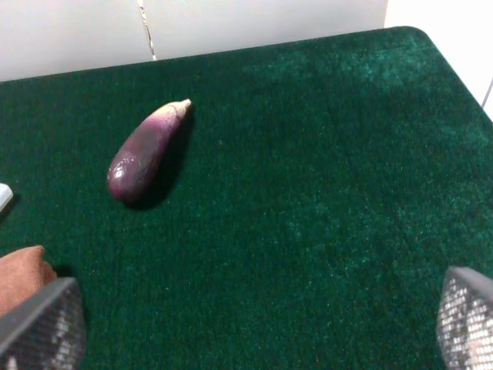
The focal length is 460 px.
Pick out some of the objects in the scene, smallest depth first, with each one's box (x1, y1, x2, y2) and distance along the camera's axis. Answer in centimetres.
brown cloth: [0, 246, 57, 317]; 39.9 cm
purple eggplant: [107, 99, 191, 204]; 47.7 cm

